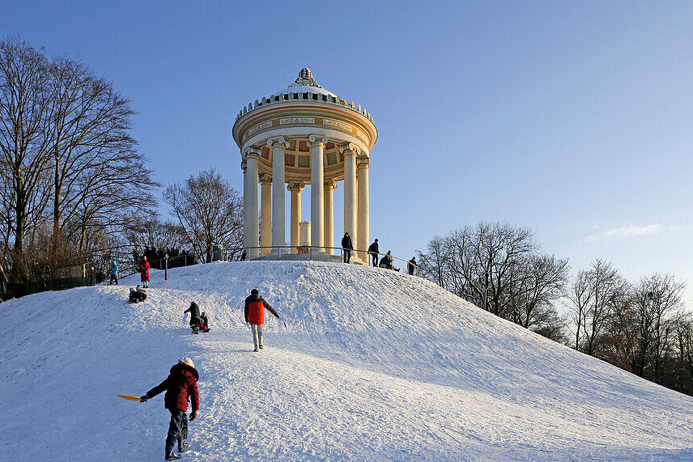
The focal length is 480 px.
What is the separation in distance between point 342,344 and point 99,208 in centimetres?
1998

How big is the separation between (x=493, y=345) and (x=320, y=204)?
41.4 feet

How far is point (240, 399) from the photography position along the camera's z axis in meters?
8.40

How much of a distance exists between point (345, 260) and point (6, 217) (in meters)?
18.2

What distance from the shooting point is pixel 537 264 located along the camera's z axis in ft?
124

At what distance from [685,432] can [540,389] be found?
3408 millimetres

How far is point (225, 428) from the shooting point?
721 cm

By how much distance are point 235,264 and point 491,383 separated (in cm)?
1334

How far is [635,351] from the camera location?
116 feet

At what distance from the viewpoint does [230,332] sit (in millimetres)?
14842

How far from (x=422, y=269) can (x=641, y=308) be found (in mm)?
16861

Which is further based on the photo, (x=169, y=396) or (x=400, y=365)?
(x=400, y=365)

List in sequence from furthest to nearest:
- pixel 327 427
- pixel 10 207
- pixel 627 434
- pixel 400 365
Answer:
pixel 10 207, pixel 400 365, pixel 627 434, pixel 327 427

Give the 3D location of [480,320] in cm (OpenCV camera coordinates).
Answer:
(561, 375, 2014)

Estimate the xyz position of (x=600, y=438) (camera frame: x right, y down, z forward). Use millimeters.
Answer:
(4851, 3987, 9171)

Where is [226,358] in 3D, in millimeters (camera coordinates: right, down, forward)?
(-2771, 2934, 10879)

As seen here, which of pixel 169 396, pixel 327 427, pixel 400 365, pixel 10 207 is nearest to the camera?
pixel 169 396

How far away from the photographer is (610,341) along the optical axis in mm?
34281

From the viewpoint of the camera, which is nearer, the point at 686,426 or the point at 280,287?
the point at 686,426

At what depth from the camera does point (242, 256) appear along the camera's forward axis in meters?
25.0

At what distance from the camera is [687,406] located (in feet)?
48.0

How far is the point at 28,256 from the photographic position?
25.2m

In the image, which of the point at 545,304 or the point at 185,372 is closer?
the point at 185,372
